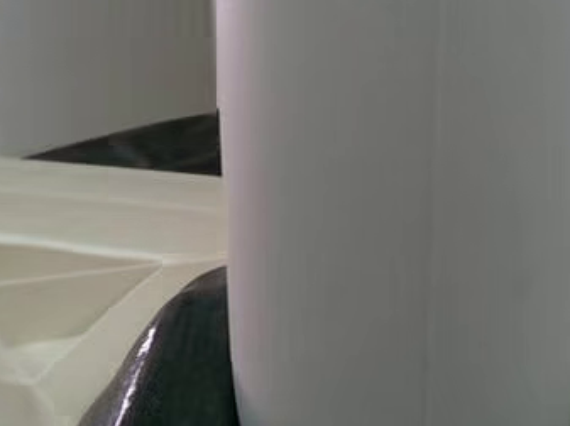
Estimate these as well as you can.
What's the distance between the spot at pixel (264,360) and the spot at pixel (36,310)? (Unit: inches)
I get 11.2 inches.
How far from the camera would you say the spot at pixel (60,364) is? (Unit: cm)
28.0 centimeters, roughly.
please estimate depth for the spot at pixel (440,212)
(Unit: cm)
It's roughly 5.5 centimeters from the lens.
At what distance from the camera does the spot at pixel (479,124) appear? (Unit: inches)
The depth is 2.1 inches.
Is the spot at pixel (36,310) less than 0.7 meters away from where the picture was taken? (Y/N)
Y.
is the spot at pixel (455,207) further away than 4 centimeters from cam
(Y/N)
Y.
